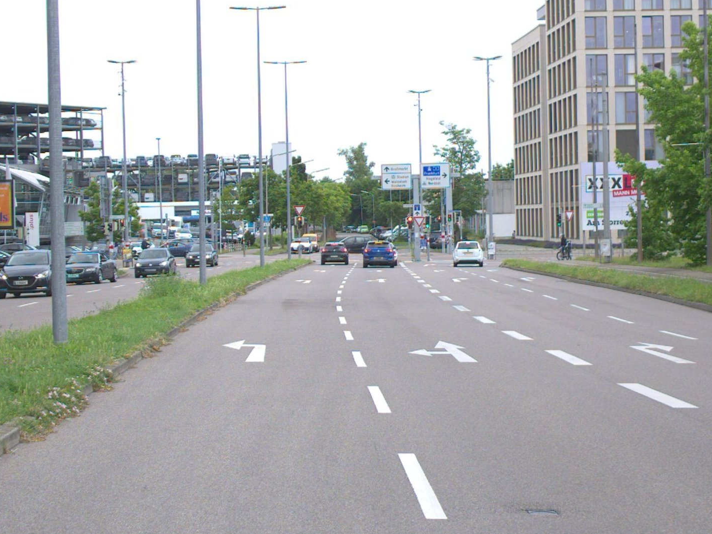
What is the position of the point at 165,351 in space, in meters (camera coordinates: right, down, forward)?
(-2.60, 1.15, 23.39)

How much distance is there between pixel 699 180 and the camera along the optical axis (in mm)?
67384

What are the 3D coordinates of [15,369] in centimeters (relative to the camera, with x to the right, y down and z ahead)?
(-354, 105, 1782)

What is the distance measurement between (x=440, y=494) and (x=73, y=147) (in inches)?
504

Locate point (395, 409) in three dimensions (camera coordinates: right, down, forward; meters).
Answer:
(0.37, 1.30, 15.84)

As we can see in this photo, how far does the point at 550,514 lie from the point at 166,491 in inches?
95.6

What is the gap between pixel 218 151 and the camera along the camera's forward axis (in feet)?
163

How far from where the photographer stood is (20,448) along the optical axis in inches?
479

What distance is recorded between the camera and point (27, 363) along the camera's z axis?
18054 millimetres

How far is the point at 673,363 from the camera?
22.4 metres

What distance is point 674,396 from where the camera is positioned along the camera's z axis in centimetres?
1758

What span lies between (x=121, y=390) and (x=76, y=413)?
8.68 ft

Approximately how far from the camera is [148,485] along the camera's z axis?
35.1 ft

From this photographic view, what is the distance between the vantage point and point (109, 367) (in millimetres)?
18421

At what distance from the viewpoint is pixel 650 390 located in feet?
59.9
